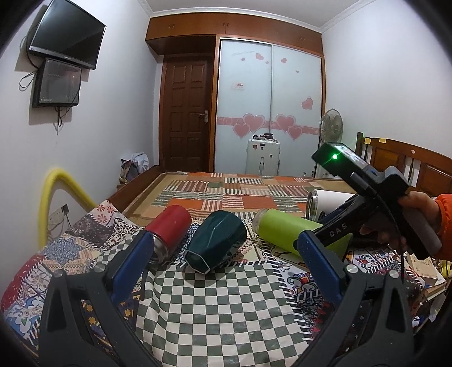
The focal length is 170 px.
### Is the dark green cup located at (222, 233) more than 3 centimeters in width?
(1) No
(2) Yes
2

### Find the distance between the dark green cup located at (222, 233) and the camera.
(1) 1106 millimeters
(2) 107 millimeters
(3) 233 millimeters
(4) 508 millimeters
3

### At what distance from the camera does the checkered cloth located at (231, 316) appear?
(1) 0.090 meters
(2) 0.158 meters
2

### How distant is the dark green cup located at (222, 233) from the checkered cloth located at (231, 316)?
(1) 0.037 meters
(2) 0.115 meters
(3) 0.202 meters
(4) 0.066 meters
2

